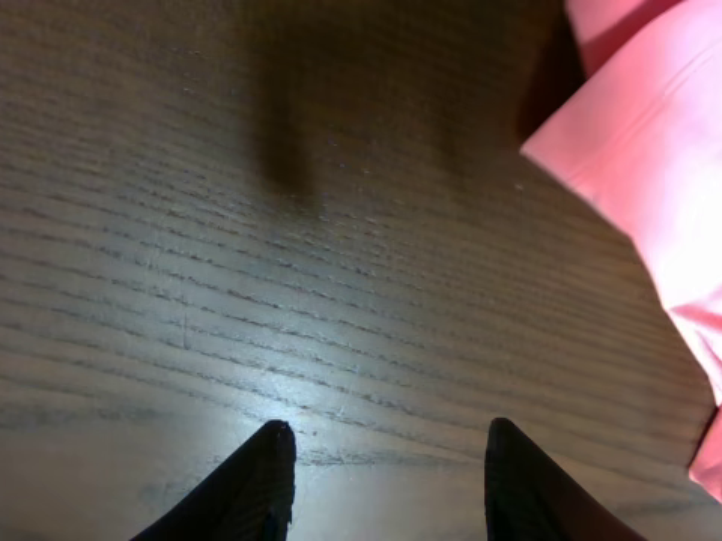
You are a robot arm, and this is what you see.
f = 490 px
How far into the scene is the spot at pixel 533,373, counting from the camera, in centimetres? roughly 16.7 centimetres
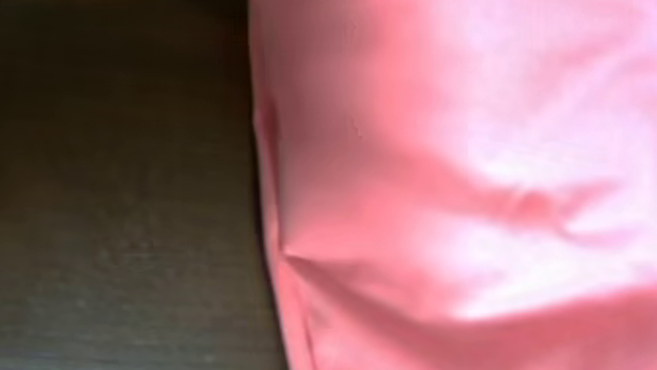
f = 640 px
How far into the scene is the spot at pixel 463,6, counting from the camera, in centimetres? roughly 16.2 centimetres
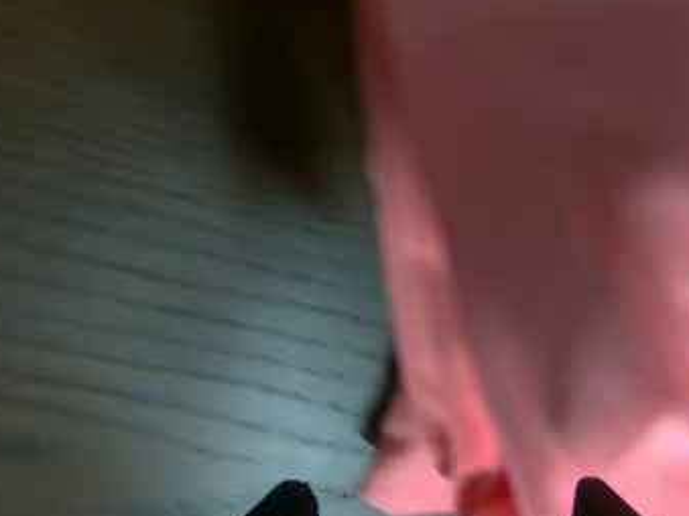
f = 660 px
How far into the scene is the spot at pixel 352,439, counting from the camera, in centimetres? roughly 16.0 centimetres
